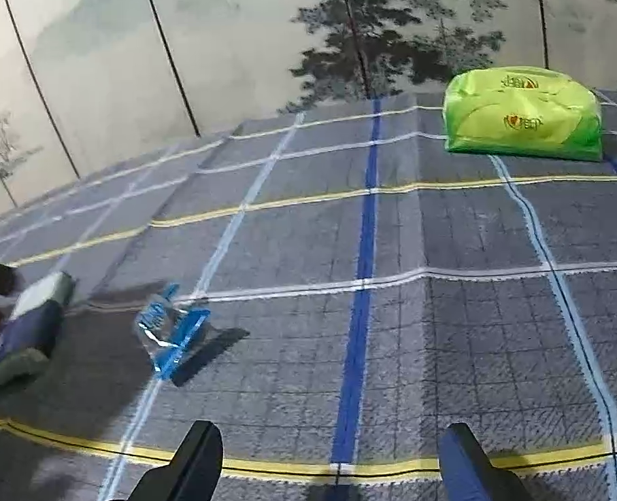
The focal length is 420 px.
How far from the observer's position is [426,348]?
0.566 feet

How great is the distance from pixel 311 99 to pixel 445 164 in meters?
0.80

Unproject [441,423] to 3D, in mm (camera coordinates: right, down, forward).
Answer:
(49, 63, 139)

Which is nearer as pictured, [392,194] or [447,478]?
[447,478]

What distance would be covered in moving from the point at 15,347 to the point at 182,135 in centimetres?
103.1

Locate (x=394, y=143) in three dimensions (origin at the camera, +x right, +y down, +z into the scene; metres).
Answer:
(0.081, -0.105, 0.388)

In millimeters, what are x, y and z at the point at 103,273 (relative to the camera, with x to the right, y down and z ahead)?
(-172, 14, 323)

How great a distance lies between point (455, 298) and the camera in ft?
0.64

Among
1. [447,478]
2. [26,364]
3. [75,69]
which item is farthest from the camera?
[75,69]

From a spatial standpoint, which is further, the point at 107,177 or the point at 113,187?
the point at 107,177

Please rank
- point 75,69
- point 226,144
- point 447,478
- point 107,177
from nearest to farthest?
1. point 447,478
2. point 226,144
3. point 107,177
4. point 75,69

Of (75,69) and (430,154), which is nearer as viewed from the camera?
(430,154)

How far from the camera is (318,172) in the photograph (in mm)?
368

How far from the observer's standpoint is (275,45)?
0.98m

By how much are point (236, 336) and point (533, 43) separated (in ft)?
3.56

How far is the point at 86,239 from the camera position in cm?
40.8

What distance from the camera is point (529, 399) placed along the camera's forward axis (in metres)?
0.14

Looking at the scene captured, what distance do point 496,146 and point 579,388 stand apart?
0.23m

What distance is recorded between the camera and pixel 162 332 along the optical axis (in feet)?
0.68

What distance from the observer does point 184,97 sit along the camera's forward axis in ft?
3.62

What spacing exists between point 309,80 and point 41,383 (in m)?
0.97

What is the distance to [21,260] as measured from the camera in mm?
440

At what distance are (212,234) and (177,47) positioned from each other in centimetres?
93.4
